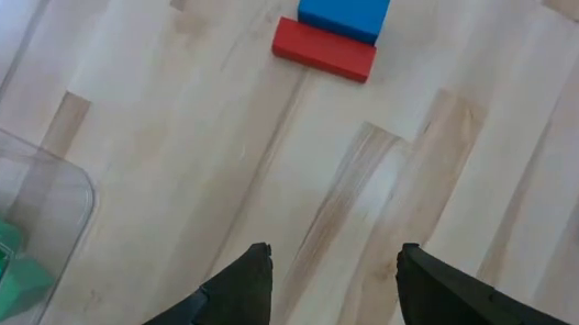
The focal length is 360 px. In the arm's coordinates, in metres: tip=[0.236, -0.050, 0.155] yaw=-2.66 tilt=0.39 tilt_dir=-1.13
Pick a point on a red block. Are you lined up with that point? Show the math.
Red block: at (330, 52)
Going straight down, the gripper lands at: (314, 231)
Error right in the picture ≈ 0.013 m
Error up in the picture ≈ 0.132 m
Picture right, in the arm's axes = (cos(yaw), sin(yaw)) = (cos(-2.66), sin(-2.66)) = (-0.886, -0.463)
Picture up, in the arm's axes = (-sin(yaw), cos(yaw)) = (0.463, -0.886)
Move = error right × picture right + error up × picture up = 0.013 × (-0.886, -0.463) + 0.132 × (0.463, -0.886) = (0.050, -0.123) m
Target = tip + move = (0.236, -0.050) + (0.050, -0.123) = (0.286, -0.173) m
Distance to move = √(0.050² + (-0.123)²) = 0.133 m
Lined up (within 0.02 m)? 0.133 ≥ 0.02, so no
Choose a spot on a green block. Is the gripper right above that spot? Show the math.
Green block: at (28, 280)
Going straight down, the gripper lands at: (314, 231)
Error right in the picture ≈ -0.209 m
Error up in the picture ≈ -0.033 m
Picture right, in the arm's axes = (cos(yaw), sin(yaw)) = (cos(-2.66), sin(-2.66)) = (-0.886, -0.463)
Picture up, in the arm's axes = (-sin(yaw), cos(yaw)) = (0.463, -0.886)
Move = error right × picture right + error up × picture up = -0.209 × (-0.886, -0.463) + (-0.033) × (0.463, -0.886) = (0.170, 0.126) m
Target = tip + move = (0.236, -0.050) + (0.170, 0.126) = (0.406, 0.076) m
Distance to move = √(0.170² + 0.126²) = 0.212 m
Lined up (within 0.02 m)? 0.212 ≥ 0.02, so no
